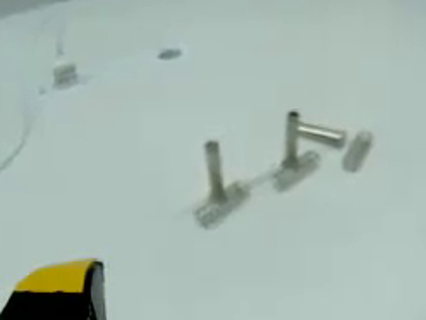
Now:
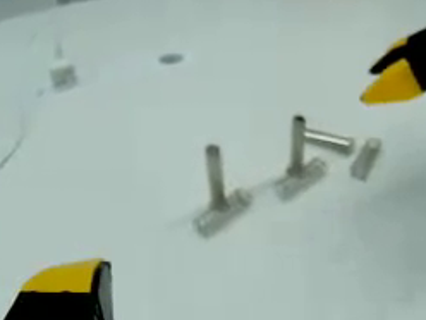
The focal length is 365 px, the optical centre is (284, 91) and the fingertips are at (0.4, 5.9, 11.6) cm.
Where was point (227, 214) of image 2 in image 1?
[226, 206]
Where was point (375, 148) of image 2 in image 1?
[366, 141]
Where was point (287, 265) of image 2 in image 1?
[284, 254]
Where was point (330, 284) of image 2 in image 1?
[325, 272]
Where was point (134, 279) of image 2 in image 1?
[136, 273]
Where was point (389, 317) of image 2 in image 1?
[384, 307]
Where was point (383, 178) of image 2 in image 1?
[375, 169]
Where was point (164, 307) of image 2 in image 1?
[167, 295]
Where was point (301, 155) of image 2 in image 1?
[295, 149]
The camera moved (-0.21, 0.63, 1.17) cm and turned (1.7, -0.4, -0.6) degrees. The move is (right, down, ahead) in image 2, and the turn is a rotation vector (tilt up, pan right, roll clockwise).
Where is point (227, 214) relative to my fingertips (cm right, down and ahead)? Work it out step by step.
Match in image 1: (226, 206)
Lens distortion: small
Corrected for the turn = (226, 206) rotated by (-1.7, 0.4, 0.6) degrees = (227, 217)
Parallax in y = 217 - 214 = 3 px, too small to triangulate
Depth by eye ≈ 27.9 cm
Right of the camera ≈ -4.6 cm
Down from the camera ≈ 9.9 cm
Offset = (right, down, depth) - fingertips = (-4.6, 9.9, 27.9) - (0.4, 5.9, 11.6) = (-5.0, 4.0, 16.3) cm
Is that point where the fingertips would close? no
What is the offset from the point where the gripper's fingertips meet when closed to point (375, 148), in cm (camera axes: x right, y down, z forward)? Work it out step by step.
Match in image 1: (366, 141)
Lens distortion: small
Corrected for the turn = (366, 141) rotated by (-1.7, 0.4, 0.6) degrees = (368, 153)
Parallax in x = 368 - 375 = -7 px, too small to triangulate
Depth by eye ≈ 35.0 cm
Right of the camera ≈ 9.0 cm
Down from the camera ≈ 5.7 cm
Offset = (right, down, depth) - fingertips = (9.0, 5.7, 35.0) - (0.4, 5.9, 11.6) = (8.6, -0.2, 23.4) cm
Is that point where the fingertips would close? no
